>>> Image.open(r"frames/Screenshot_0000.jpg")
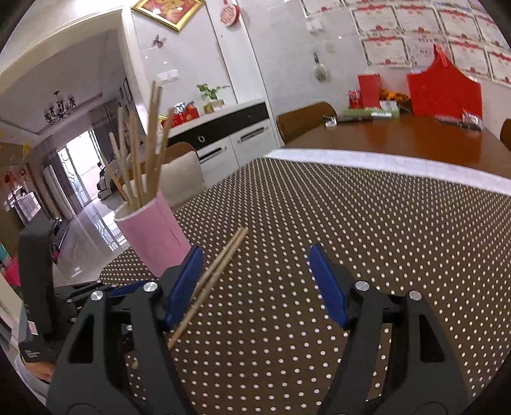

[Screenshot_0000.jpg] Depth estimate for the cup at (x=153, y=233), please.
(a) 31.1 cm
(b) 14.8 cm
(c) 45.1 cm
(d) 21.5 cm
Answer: (d)
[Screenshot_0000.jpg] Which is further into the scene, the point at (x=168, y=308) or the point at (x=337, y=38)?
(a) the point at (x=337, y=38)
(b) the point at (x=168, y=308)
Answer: (a)
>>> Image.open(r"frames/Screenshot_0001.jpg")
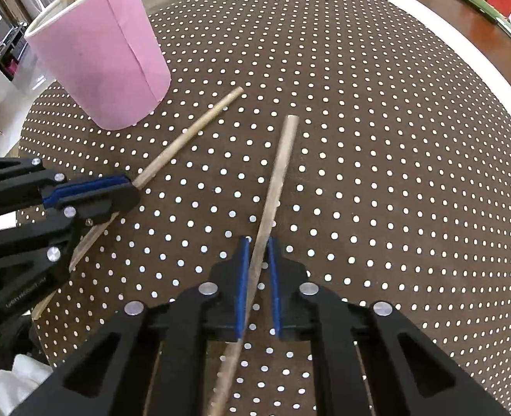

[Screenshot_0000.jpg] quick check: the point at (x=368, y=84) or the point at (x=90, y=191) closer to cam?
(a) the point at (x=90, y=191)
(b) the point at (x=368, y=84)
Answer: (b)
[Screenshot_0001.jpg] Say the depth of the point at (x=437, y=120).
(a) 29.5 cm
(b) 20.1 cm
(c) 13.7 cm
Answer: (c)
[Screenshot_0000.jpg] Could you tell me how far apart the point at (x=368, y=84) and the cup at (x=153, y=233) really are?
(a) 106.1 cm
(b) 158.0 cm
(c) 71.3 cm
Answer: (a)
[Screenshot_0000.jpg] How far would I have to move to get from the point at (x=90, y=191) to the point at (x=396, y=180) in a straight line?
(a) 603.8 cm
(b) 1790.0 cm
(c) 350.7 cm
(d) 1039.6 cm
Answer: (a)
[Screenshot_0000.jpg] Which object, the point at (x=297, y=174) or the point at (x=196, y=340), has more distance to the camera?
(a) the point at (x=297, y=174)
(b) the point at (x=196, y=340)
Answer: (a)
